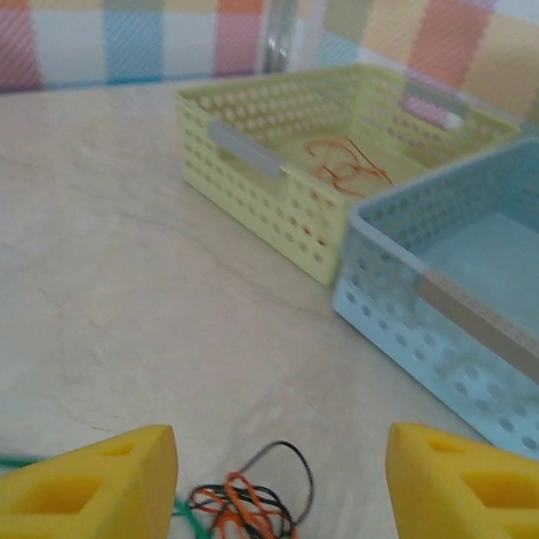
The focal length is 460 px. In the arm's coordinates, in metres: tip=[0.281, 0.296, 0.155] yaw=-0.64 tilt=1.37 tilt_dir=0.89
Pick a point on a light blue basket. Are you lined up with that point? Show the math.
Light blue basket: pixel (497, 271)
Going straight down, the gripper lands: below the picture
Offset right in the picture ≈ 0.217 m
Offset up in the picture ≈ 0.266 m
Picture right, in the arm's axes = (cos(yaw), sin(yaw)) = (cos(-0.64), sin(-0.64)) = (0.802, -0.597)
Picture up, in the arm's axes = (-sin(yaw), cos(yaw)) = (0.597, 0.802)
Move = offset right × picture right + offset up × picture up = 0.217 × (0.802, -0.597) + 0.266 × (0.597, 0.802) = (0.333, 0.084) m
Goal = tip + move = (0.281, 0.296) + (0.333, 0.084) = (0.614, 0.380) m
Length of the move = √(0.333² + 0.084²) = 0.343 m
Lined up (within 0.02 m)? 0.343 ≥ 0.02, so no
